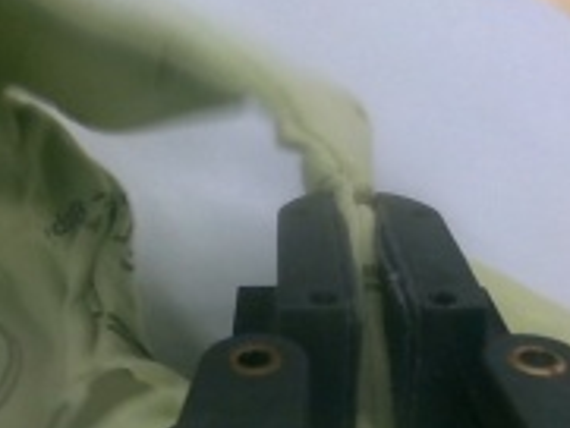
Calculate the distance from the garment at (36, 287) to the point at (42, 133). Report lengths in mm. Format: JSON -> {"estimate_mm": 43}
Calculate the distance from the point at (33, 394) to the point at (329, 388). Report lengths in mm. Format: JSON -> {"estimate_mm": 134}
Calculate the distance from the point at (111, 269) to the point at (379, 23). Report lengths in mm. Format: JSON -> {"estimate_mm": 213}
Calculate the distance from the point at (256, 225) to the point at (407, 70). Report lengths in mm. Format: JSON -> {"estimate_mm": 122}
